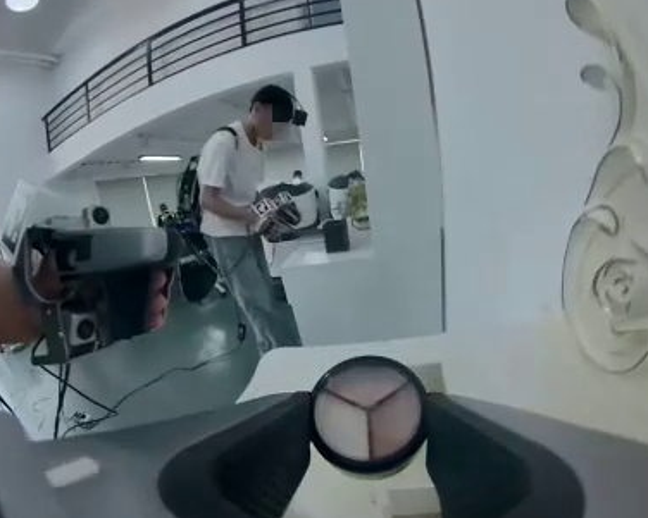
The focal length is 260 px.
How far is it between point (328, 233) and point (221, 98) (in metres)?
2.860

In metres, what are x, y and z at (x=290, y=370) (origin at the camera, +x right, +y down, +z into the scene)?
(-0.058, 0.181, 0.406)

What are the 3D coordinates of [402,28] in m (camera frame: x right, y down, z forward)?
(0.213, -0.720, 0.627)

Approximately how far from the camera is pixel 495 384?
205 mm

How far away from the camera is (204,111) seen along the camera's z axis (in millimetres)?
3077

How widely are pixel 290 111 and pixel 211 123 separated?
3302 mm

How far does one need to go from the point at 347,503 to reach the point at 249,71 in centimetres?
337.0

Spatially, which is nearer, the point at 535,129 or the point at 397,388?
the point at 397,388

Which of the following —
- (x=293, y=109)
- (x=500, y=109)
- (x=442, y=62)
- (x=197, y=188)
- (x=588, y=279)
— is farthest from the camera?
(x=197, y=188)

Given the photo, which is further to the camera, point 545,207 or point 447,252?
point 447,252

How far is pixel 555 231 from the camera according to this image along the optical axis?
200 mm

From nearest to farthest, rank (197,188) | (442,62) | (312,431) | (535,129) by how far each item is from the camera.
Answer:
(312,431) → (535,129) → (442,62) → (197,188)

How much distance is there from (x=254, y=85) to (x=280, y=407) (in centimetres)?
330.5

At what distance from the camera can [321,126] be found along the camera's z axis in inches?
101.80

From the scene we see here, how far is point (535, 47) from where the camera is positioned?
17.0 centimetres

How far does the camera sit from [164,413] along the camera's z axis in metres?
1.275

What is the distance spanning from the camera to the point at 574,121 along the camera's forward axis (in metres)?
0.146

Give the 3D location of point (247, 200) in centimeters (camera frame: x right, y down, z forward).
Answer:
(-35.0, -26.4, 116.9)

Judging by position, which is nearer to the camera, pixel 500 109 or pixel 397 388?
pixel 397 388

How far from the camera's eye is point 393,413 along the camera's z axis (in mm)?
84

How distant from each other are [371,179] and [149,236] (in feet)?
2.386

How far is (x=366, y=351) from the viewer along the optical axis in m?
0.404

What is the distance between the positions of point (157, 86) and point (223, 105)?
92.6cm
